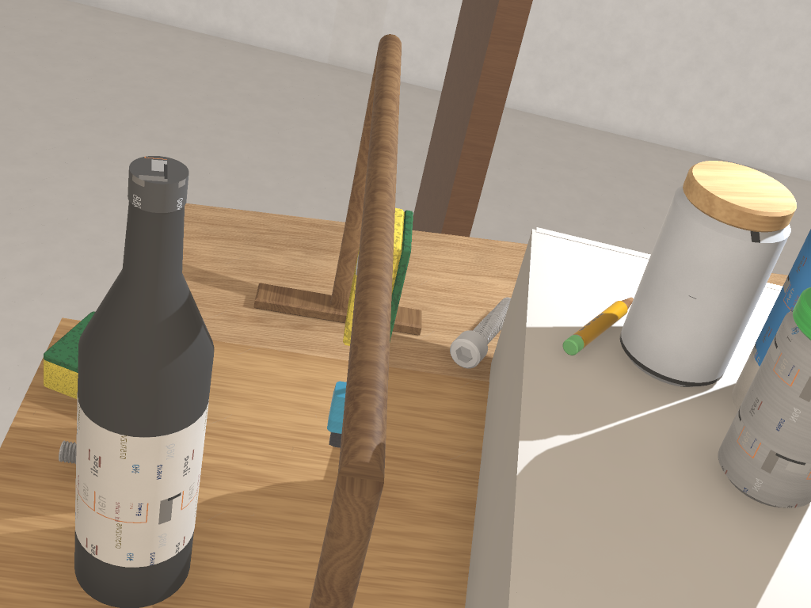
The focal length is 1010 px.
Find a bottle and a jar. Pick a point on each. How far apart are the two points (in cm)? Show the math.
Bottle: pixel (142, 406), depth ≈ 55.9 cm
Jar: pixel (706, 272), depth ≈ 66.6 cm
Offset in the image plane ≈ 35.3 cm
Depth offset = 66.6 - 55.9 = 10.7 cm
Total distance = √(offset in the image plane² + depth offset²) = √(35.3² + 10.7²) = 36.9 cm
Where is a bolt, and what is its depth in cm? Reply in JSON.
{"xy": [480, 338], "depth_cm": 93.5}
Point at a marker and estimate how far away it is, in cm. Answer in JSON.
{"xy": [596, 326], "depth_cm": 74.5}
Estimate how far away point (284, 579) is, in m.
0.699
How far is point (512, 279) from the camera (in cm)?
109.2
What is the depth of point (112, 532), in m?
0.615
